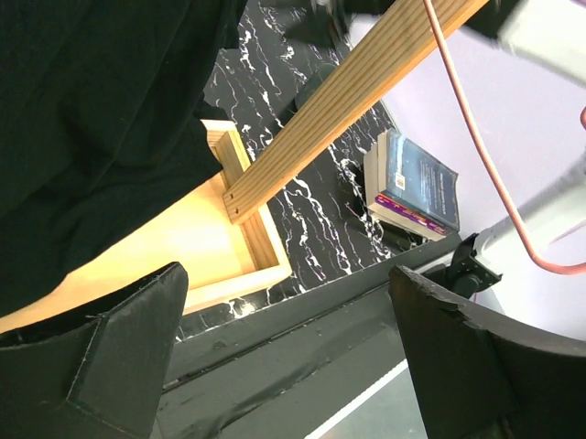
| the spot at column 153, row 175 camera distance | 448 millimetres. |
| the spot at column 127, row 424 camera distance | 96 millimetres. |
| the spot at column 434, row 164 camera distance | 752 millimetres. |
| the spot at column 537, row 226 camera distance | 482 millimetres. |
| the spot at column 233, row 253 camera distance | 475 millimetres. |
